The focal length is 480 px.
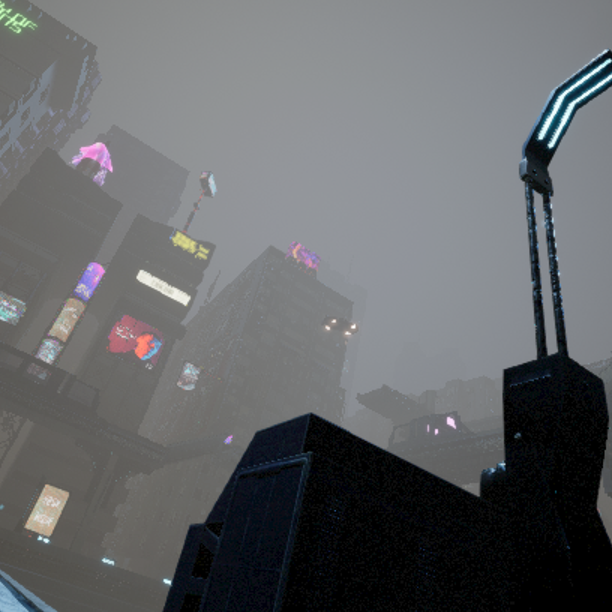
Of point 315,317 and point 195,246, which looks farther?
point 315,317

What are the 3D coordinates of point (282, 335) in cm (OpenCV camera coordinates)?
(-388, 436, 7167)

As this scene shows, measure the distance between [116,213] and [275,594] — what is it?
66.2 m

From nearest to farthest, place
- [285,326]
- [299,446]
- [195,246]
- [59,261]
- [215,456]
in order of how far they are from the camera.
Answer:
[299,446]
[215,456]
[59,261]
[195,246]
[285,326]

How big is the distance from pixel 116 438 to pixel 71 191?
35507mm

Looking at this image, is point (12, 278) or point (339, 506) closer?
point (339, 506)

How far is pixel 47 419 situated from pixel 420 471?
4459 centimetres

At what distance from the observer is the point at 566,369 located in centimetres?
428

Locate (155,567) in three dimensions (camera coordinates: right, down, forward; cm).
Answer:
(-1672, 2869, 5089)

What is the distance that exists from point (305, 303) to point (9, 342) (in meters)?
43.1

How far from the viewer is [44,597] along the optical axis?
34124 millimetres

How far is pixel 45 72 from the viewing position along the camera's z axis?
70.1 m

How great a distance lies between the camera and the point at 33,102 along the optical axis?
71.8m

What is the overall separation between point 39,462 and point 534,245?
5317 centimetres

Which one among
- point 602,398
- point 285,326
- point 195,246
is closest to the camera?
point 602,398

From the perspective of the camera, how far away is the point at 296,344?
72.5 meters

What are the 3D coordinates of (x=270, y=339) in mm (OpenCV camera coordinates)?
(-5562, 4944, 70266)

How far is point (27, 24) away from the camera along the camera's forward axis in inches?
2785

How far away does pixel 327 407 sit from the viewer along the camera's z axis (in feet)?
234

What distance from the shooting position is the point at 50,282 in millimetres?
57752

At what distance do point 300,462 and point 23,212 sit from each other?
207ft

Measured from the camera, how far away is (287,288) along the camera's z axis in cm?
7584

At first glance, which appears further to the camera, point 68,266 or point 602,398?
point 68,266
